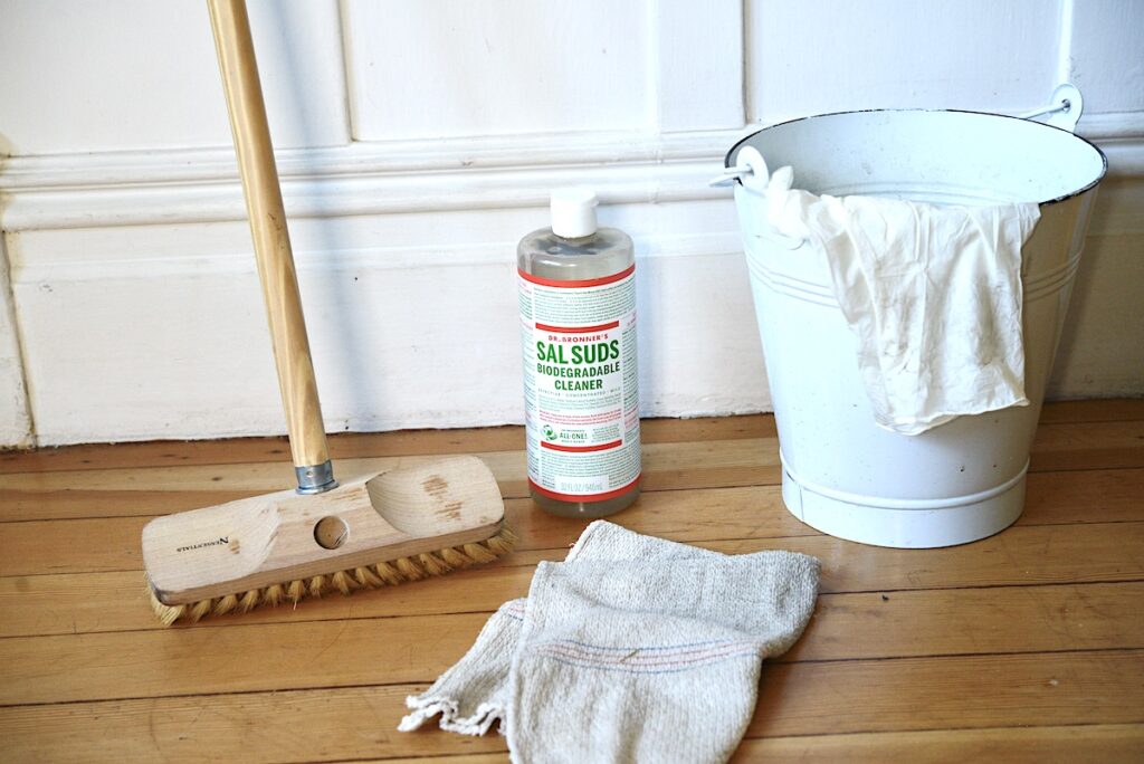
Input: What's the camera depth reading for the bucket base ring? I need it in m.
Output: 1.28
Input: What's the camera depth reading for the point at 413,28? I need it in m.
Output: 1.37
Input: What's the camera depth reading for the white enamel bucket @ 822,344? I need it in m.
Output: 1.23
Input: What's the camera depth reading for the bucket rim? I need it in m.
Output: 1.32
